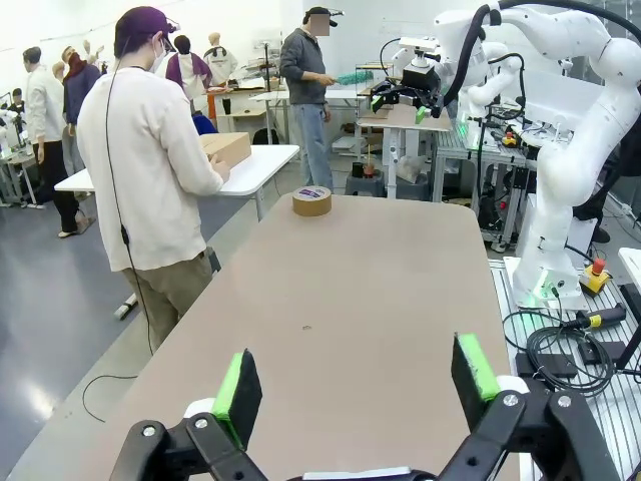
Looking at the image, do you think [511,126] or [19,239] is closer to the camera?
[511,126]

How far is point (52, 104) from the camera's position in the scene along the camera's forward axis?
2274mm

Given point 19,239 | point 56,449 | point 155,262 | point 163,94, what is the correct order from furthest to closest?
point 19,239
point 56,449
point 155,262
point 163,94

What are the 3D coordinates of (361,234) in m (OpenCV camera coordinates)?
(0.108, -0.022, 0.906)

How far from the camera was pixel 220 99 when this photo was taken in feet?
13.486

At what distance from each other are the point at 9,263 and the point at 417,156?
3828 mm

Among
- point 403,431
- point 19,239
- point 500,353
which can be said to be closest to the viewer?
point 403,431

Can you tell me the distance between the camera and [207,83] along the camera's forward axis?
4.347 m

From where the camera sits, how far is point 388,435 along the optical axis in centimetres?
43.8

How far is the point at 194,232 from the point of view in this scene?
1.055 meters

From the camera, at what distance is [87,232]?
115.02 inches

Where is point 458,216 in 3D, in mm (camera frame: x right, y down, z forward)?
(396, -75, 972)

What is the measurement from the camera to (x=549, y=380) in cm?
61.0

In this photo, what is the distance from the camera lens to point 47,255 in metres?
2.593

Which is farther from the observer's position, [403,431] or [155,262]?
[155,262]

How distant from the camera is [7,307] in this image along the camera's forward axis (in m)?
1.985

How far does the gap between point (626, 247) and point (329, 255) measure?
3056mm

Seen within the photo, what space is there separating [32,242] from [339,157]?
3495 millimetres

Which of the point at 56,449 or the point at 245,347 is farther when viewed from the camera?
the point at 56,449

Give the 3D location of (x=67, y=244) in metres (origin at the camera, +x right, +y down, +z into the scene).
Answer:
(-2.270, 0.003, 2.747)

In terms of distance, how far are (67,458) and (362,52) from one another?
4699mm

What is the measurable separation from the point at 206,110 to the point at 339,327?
4596mm

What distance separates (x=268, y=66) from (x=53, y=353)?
398.1cm
